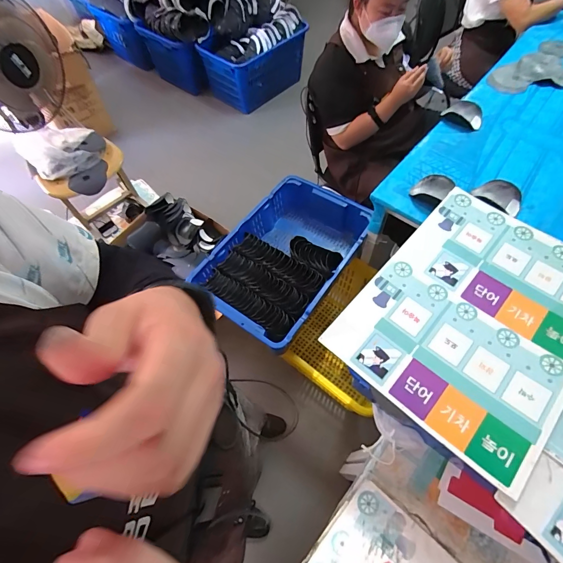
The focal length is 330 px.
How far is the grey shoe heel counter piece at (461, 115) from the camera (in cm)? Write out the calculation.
Edges: (441, 113), (480, 128)
True size ≈ 15.4 cm
Apparent size = sqrt((480 - 441)^2 + (128 - 113)^2) = 42 px
Distance = focal length * true size / apparent size = 330 * 15.4 / 42 = 121.0 cm
